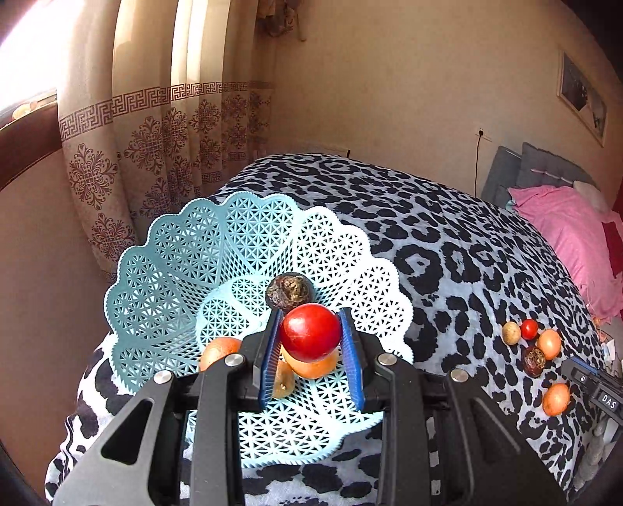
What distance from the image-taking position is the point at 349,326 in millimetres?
101

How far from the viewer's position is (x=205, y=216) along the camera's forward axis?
0.20 metres

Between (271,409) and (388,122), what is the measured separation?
167.7cm

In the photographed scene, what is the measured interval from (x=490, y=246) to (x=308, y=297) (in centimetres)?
34.9

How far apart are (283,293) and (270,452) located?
0.394 ft

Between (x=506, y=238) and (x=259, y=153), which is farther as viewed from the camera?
(x=259, y=153)

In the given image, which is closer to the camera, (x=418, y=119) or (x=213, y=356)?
(x=213, y=356)

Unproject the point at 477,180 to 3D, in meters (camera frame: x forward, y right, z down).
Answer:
(1.440, 1.292, -0.578)

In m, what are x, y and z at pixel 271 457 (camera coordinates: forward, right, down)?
(0.088, -0.019, 0.103)

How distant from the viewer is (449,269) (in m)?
0.28

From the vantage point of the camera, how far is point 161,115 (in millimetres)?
448

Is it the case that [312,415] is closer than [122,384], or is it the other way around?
[122,384]

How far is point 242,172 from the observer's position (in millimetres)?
392

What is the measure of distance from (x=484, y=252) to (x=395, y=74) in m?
1.46

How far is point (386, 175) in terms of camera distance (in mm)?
464

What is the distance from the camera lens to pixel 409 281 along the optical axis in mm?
253

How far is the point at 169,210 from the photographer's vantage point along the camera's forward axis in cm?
56.0

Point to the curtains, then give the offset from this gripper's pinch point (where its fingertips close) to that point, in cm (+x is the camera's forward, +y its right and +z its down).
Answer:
[128,129], offset (23.6, -40.7, -31.9)
